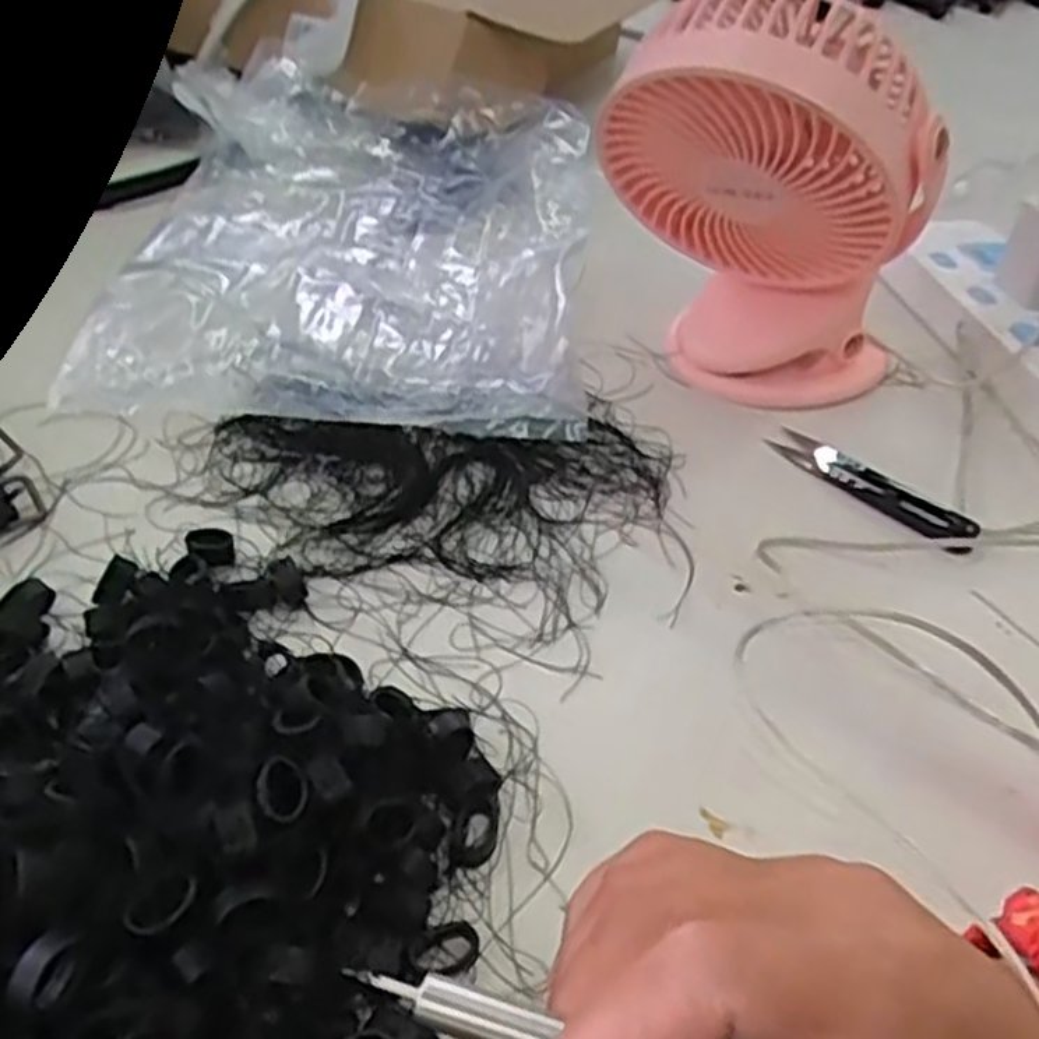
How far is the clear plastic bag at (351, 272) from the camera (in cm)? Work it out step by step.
Edges: (48, 396), (583, 396)
Real span ≈ 29.7 cm
Apparent span = 583 - 48 = 535 px
Focal length ≈ 1030 px
Depth = focal length · real span / apparent span = 1030 · 29.7 / 535 = 57.2 cm
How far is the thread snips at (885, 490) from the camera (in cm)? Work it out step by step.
Edges: (772, 439), (971, 541)
Real span ≈ 10.1 cm
Apparent span = √((971 - 772)² + (541 - 439)²) = 224 px
Depth = focal length · real span / apparent span = 1030 · 10.1 / 224 = 46.4 cm
